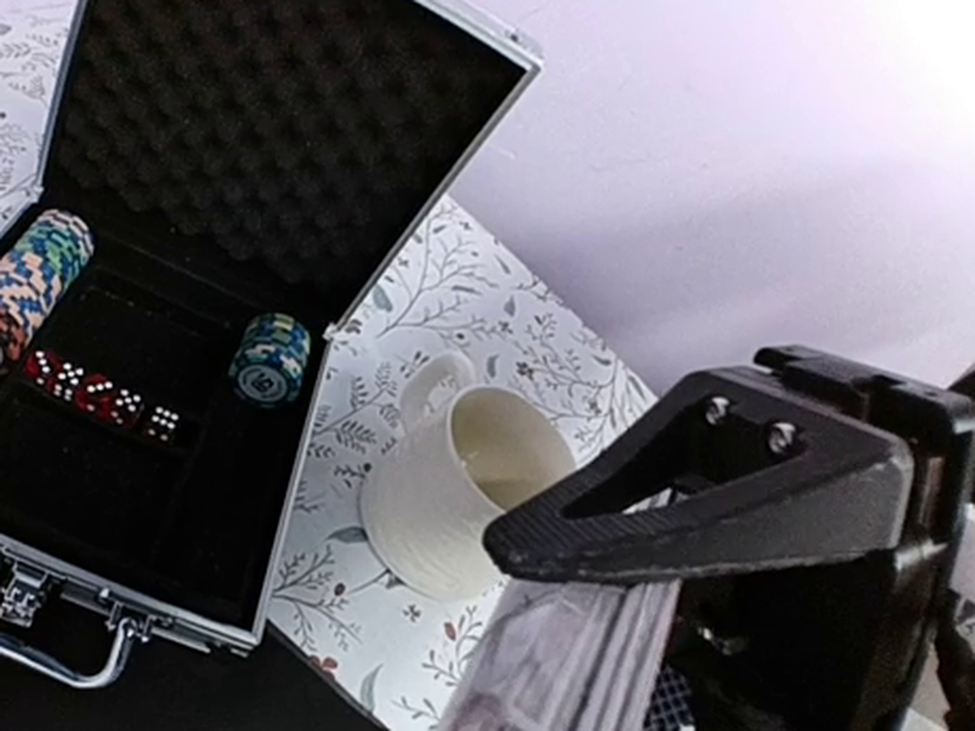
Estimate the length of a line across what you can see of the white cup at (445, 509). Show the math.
True span: about 12.2 cm
Endpoints: (396, 575), (527, 401)
Span in the image = sqrt((527 - 396)^2 + (575 - 401)^2) = 218 px
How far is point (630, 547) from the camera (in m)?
0.113
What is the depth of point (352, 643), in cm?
36.3
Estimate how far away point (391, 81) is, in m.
0.304
